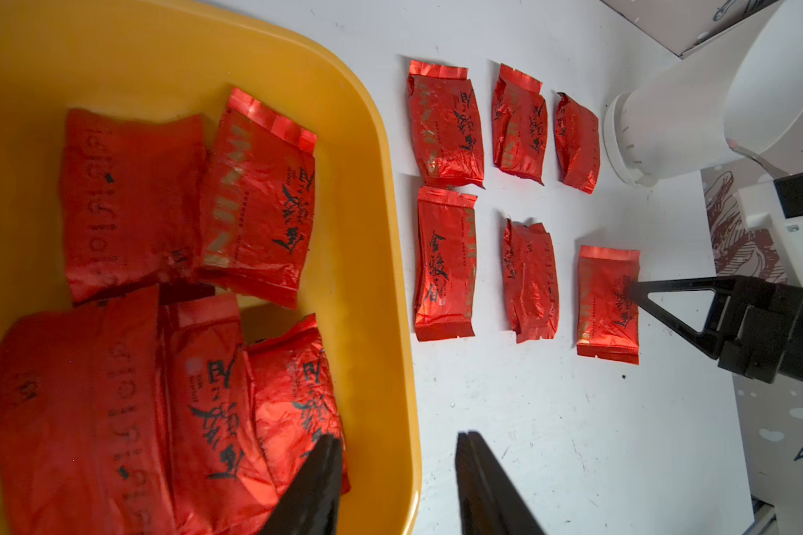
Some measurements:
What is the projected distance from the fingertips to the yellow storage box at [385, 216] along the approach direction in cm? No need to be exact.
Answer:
10
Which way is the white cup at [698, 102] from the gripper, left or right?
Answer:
right
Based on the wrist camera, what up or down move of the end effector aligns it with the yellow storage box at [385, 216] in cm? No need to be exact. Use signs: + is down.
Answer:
-3
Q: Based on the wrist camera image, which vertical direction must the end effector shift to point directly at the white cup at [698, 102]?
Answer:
up
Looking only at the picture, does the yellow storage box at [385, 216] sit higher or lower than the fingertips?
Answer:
higher
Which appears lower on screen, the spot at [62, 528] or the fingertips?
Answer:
the spot at [62, 528]
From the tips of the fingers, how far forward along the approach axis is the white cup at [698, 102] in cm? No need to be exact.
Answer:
29
